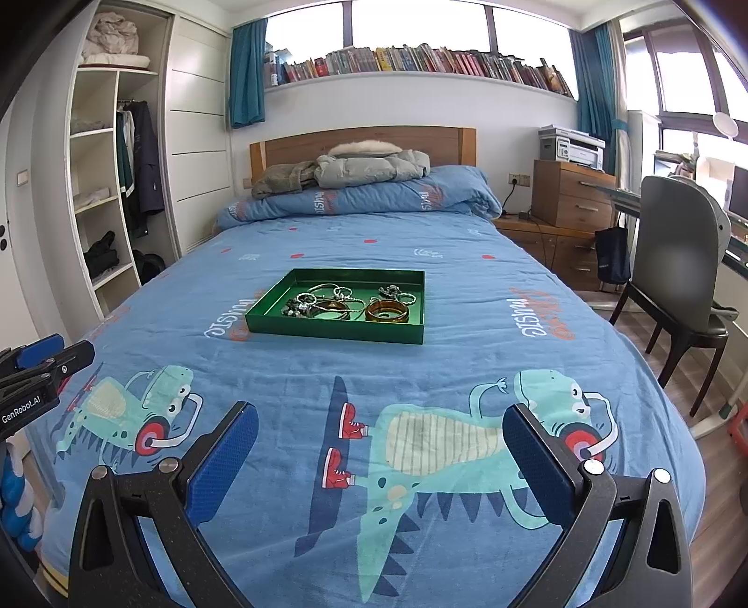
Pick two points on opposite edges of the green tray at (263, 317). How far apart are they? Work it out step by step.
True size ≈ 31.1 cm
Opposite edges: (259, 299), (424, 307)
Size in pixels = sqrt((424 - 259)^2 + (307 - 299)^2) = 165 px
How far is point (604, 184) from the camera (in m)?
1.282
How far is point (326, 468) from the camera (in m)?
0.260
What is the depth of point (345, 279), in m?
0.630
